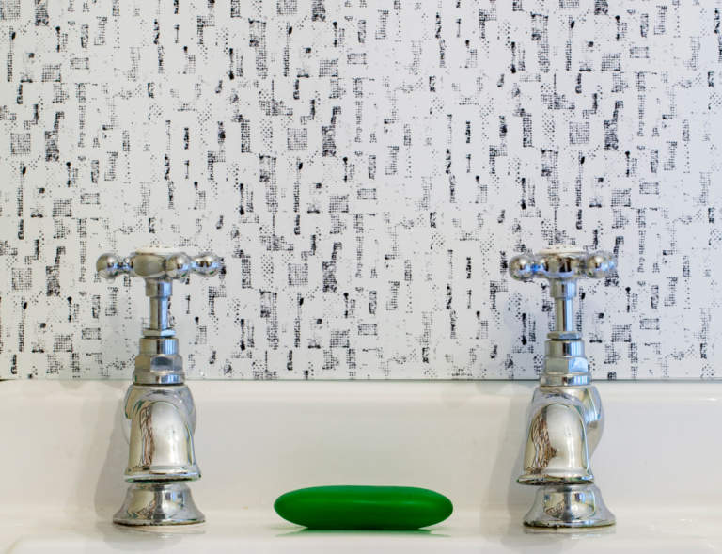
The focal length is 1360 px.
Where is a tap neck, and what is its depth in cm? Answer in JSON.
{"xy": [564, 341], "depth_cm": 67.2}
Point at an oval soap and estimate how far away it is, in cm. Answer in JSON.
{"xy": [364, 508], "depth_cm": 63.8}
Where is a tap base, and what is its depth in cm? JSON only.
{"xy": [158, 505], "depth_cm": 65.7}
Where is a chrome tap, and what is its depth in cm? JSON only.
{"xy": [563, 402], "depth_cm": 65.2}
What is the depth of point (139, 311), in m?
0.75
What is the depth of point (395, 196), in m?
0.75
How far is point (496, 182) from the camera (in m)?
0.75
